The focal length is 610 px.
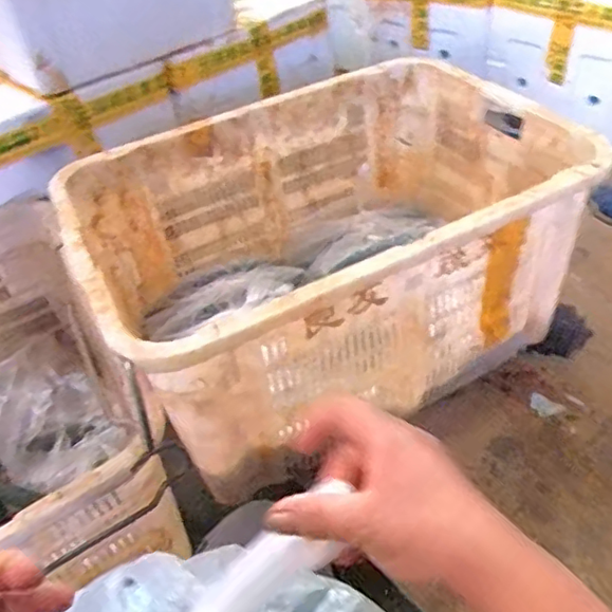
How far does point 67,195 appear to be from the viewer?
0.873 metres

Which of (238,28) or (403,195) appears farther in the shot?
(238,28)

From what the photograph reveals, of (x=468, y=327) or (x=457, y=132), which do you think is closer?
(x=468, y=327)

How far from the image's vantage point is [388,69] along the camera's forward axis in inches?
40.91

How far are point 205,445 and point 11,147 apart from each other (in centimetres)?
67.9

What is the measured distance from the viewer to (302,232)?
1155mm

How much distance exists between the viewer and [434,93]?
41.93 inches

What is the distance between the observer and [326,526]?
316 millimetres

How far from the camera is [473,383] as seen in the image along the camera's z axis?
95.8cm

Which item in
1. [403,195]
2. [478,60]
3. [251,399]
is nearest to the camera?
[251,399]

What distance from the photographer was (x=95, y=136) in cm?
118.7

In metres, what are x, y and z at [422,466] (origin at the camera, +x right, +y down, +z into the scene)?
(0.059, 0.080, 0.313)

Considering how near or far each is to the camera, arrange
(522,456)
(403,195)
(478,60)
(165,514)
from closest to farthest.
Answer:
(165,514) → (522,456) → (403,195) → (478,60)

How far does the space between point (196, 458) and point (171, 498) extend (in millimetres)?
73

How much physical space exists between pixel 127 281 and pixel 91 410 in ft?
0.905

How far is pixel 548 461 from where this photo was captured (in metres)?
0.872

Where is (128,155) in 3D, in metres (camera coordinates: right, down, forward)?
(-0.260, -0.221, 0.895)

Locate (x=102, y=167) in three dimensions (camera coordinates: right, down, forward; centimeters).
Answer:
(-29.1, -19.9, 87.4)

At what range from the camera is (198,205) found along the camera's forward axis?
103.4 cm

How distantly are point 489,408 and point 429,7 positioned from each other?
113.7 cm

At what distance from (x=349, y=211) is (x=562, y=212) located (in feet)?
1.537

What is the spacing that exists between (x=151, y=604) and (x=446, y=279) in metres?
0.504
